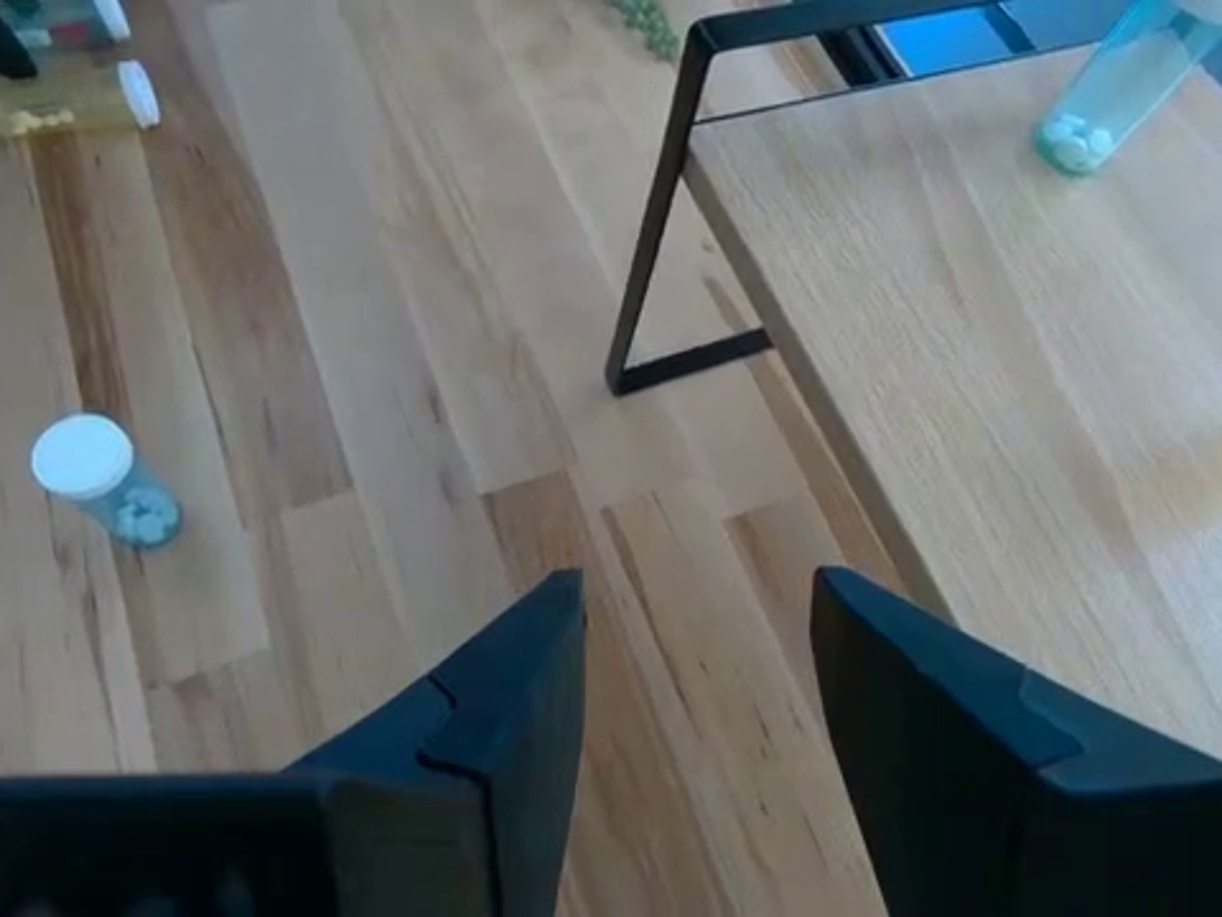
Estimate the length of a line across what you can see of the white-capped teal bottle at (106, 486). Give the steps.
Actual size ~ 2.3 cm
Opposite edges: (84, 509), (136, 457)
Size in the image = sqrt((136 - 84)**2 + (509 - 457)**2) = 74 px
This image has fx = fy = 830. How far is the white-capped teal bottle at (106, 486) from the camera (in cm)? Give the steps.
Depth = focal length * actual size / size in the image = 830 * 2.3 / 74 = 25.8 cm
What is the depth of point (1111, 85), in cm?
23.4
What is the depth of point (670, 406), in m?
0.371
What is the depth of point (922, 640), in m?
0.082
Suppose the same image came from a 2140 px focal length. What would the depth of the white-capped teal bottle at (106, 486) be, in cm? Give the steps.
Depth = focal length * actual size / size in the image = 2140 * 2.3 / 74 = 66.5 cm
